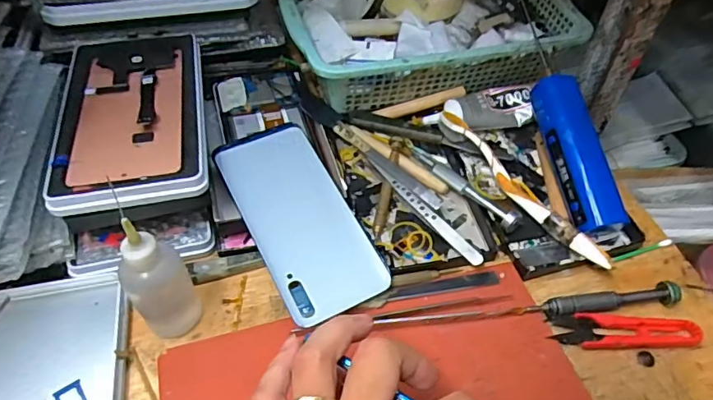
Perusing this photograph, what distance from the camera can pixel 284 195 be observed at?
386mm

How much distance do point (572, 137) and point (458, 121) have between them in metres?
0.09

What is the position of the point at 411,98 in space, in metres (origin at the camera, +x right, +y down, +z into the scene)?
(0.051, -0.092, 0.473)

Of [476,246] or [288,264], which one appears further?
[476,246]

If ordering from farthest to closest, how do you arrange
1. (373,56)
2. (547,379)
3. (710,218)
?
1. (710,218)
2. (373,56)
3. (547,379)

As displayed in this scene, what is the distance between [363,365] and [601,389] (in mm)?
184

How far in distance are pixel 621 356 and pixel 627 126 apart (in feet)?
1.15

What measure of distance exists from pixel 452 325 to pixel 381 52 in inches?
9.23

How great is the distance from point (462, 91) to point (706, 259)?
25.2cm

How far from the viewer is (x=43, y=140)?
1.209ft

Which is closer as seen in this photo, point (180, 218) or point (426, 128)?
point (180, 218)

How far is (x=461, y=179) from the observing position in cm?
41.5

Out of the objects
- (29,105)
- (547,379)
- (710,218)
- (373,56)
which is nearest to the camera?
(547,379)

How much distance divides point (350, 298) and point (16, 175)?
23.2 centimetres

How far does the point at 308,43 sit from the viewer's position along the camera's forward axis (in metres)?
0.43

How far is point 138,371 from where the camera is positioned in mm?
329

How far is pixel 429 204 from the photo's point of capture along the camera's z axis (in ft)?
1.31

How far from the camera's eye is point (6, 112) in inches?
13.83

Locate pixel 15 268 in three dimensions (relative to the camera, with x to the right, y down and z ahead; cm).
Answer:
(-20.9, 4.2, 32.1)

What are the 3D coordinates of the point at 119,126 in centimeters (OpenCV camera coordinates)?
(-16.6, -5.1, 36.5)

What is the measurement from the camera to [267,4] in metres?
0.52

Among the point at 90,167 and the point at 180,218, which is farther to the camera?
the point at 180,218

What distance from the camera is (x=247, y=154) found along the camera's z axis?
0.40 m
